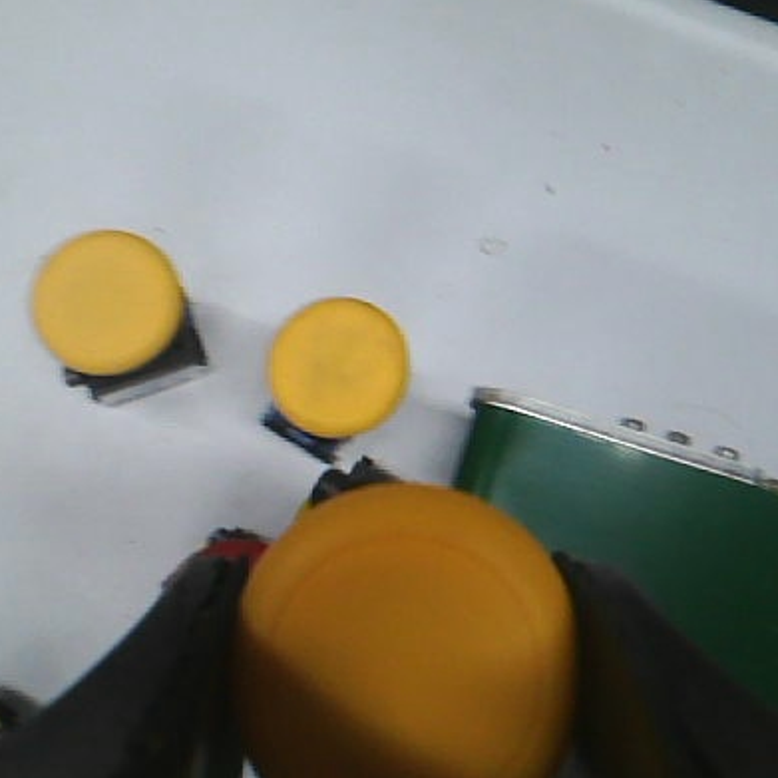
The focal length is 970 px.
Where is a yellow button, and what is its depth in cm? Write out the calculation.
Location: (110, 297)
Edges: (56, 354), (158, 251)
Size in pixels = sqrt((158 - 56)^2 + (354 - 251)^2) = 145 px
True size ≈ 3.7 cm
Distance from the camera = focal length * true size / size in pixels = 970 * 3.7 / 145 = 24.8 cm
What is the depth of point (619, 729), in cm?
9.6
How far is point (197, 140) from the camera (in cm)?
33.7
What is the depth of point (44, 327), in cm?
24.8
